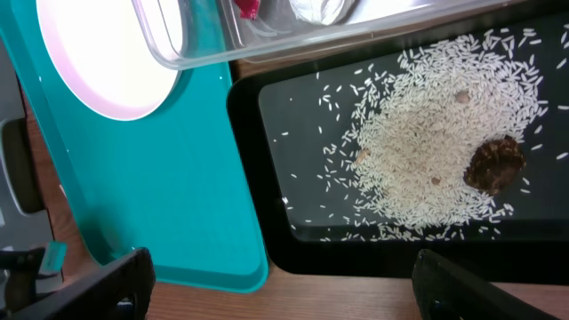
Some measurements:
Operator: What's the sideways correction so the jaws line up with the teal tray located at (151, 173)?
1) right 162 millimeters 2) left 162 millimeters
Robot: 2)
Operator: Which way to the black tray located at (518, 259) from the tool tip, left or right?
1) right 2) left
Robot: 1)
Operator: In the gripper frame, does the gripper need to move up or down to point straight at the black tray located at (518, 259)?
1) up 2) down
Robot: 2)
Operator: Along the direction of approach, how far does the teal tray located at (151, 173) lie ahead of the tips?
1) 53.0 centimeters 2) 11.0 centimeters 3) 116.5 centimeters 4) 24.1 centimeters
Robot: 4)
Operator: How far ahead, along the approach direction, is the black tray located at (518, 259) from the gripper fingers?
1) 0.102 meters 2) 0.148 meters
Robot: 1)
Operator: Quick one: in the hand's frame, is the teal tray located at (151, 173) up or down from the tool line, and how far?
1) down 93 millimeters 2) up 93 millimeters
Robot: 1)
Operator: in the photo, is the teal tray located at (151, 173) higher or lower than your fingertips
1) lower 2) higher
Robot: 2)
